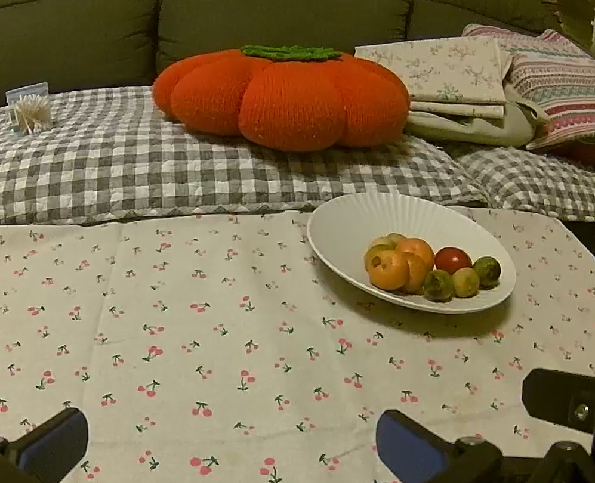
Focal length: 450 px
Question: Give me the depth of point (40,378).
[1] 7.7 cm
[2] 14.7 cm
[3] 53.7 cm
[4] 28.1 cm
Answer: [4]

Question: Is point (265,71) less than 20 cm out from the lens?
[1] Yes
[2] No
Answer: [2]

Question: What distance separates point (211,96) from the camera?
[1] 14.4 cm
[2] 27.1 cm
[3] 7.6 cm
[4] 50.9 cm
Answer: [4]

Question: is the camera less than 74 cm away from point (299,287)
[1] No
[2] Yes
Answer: [2]

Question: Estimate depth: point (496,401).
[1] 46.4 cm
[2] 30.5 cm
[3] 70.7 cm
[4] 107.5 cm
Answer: [2]

